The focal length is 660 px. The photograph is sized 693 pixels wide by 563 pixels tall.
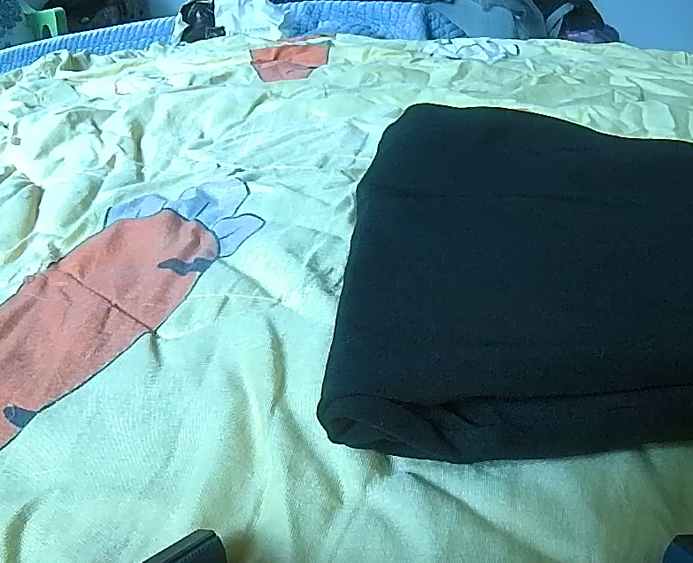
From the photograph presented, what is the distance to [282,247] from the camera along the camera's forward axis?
268mm

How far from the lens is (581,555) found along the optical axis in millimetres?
130

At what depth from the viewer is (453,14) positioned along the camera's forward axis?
1829 millimetres

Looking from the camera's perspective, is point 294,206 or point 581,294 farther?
point 294,206

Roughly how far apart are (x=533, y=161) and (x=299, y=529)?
7.31 inches

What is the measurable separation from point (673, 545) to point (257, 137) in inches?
13.81

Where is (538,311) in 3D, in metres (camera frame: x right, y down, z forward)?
(0.053, 0.008, 0.176)

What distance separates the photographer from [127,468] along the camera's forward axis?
0.556 ft

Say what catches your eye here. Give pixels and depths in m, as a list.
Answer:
- yellow carrot-print bedspread (101, 148): 0.423 m
- black pants (658, 281): 0.184 m
- green chair (51, 22): 2.001 m

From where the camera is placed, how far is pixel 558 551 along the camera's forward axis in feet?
0.433

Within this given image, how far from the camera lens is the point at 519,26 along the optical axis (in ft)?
6.063

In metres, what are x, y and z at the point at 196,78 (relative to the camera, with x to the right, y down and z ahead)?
(-0.144, -0.192, 0.588)

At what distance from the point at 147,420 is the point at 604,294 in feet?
0.458

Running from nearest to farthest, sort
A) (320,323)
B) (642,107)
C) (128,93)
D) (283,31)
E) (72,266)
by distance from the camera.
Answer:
(320,323) < (72,266) < (642,107) < (128,93) < (283,31)

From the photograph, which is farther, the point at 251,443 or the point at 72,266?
the point at 72,266

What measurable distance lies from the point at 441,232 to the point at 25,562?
0.537ft

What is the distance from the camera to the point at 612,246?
0.204 metres

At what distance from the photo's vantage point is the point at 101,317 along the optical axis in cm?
24.2
